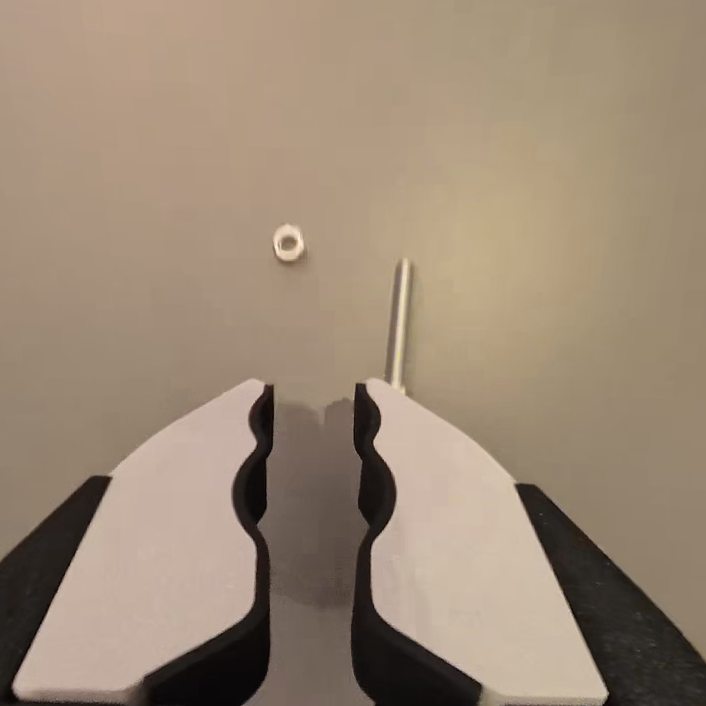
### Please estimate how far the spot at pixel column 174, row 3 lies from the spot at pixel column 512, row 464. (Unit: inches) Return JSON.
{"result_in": 7}

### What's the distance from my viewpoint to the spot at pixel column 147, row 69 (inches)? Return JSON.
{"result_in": 8}

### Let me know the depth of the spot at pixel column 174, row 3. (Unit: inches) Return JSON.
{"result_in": 8}

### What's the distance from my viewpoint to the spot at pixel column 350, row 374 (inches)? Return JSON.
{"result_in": 7}

